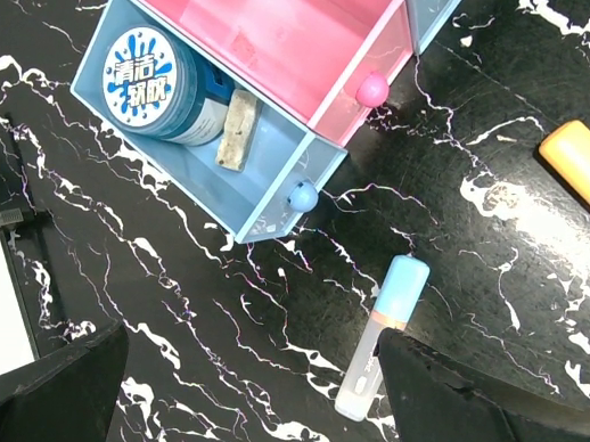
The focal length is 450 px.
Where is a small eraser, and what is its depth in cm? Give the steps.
Pixel: (239, 128)
Edges: (225, 126), (253, 134)
Span in the image = √((253 − 225)² + (134 − 126)²) = 29 px
Physical span ≈ 2.2 cm
Distance = focal length × physical span / span in the image = 450 × 2.2 / 29 = 34.1 cm
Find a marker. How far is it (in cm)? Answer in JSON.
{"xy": [407, 276], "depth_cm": 27.9}
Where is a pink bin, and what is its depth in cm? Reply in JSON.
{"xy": [308, 54], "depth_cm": 30.3}
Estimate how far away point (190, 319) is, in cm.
36.5
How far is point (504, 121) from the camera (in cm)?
26.6
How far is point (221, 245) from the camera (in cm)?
34.8
